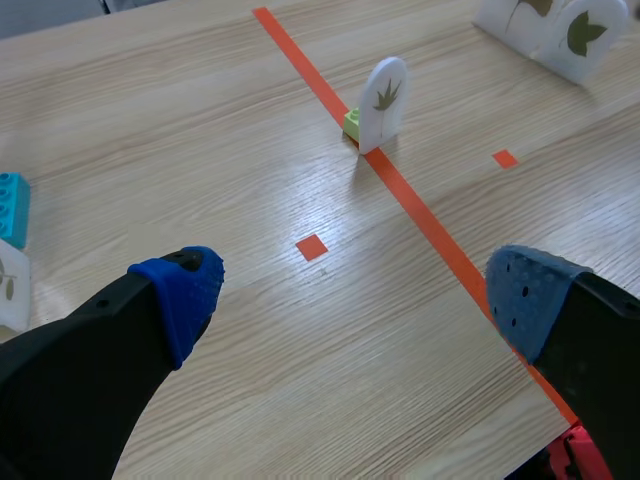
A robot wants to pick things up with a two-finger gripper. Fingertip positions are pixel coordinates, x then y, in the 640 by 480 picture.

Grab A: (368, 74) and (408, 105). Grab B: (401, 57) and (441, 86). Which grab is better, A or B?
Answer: A

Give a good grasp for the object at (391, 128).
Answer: [[350, 106], [414, 81]]

